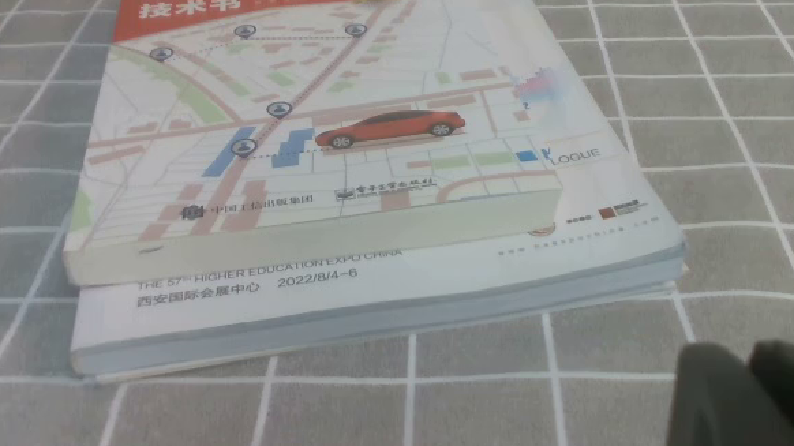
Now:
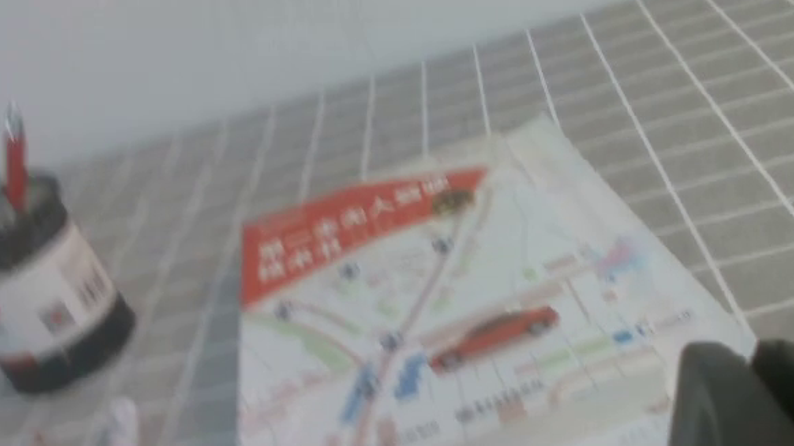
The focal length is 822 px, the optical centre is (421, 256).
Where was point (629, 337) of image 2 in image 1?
[533, 158]
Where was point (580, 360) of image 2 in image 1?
[477, 167]
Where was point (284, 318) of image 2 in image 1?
[160, 62]
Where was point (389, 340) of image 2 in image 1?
[277, 108]
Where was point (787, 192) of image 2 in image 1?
[712, 70]
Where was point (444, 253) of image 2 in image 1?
[355, 37]
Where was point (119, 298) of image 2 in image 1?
out of view
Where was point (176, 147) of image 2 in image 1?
out of view
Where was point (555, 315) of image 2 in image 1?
[462, 122]
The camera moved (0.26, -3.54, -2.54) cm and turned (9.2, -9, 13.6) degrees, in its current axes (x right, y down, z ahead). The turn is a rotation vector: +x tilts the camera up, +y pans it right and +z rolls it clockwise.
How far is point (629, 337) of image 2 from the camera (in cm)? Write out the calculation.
Same point in image 1: (533, 158)
Lens distortion: small
Without the rotation = (533, 158) rotated by (-9.2, 9, -13.6) degrees = (654, 249)
Shift in y = 249 − 337 = -88 px
Pixels from centre = 249 − 256 = -7 px
Depth = (focal length × move down − pixels from centre × move ahead) ÷ shift = (822 × (-3.54) − (-7) × (-2.54)) ÷ (-88) = (-2909.88 − 17.78) ÷ (-88) = -2927.66 ÷ (-88) = 33.3 cm
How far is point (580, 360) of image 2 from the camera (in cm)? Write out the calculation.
Same point in image 1: (477, 167)
Lens distortion: small
Without the rotation = (477, 167) rotated by (-9.2, 9, -13.6) degrees = (600, 272)
Shift in y = 272 − 360 = -88 px
Pixels from centre = 272 − 256 = 16 px
Depth = (focal length × move down − pixels from centre × move ahead) ÷ shift = (822 × (-3.54) − 16 × (-2.54)) ÷ (-88) = (-2909.88 − (-40.64)) ÷ (-88) = -2869.24 ÷ (-88) = 32.6 cm
